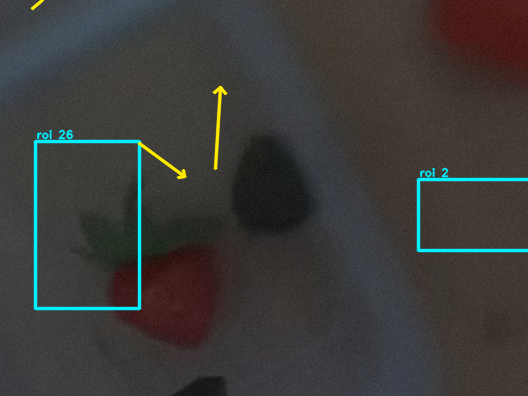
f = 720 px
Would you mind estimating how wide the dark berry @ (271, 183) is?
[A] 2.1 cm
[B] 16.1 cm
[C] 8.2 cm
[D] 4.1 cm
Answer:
[A]
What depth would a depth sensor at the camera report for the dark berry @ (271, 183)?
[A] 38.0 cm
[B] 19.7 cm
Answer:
[B]
